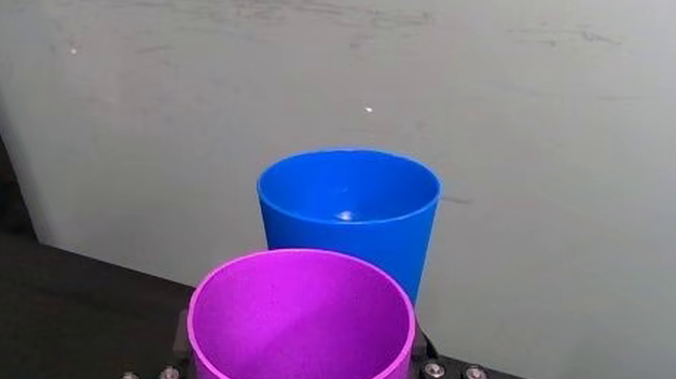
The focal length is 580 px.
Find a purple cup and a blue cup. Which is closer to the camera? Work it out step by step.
Purple cup: at (300, 331), depth ≈ 16.0 cm
Blue cup: at (365, 204), depth ≈ 22.3 cm
Comparison: 16.0 < 22.3
Answer: purple cup
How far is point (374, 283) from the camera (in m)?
0.15
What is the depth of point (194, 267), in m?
0.84
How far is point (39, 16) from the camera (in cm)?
77.0
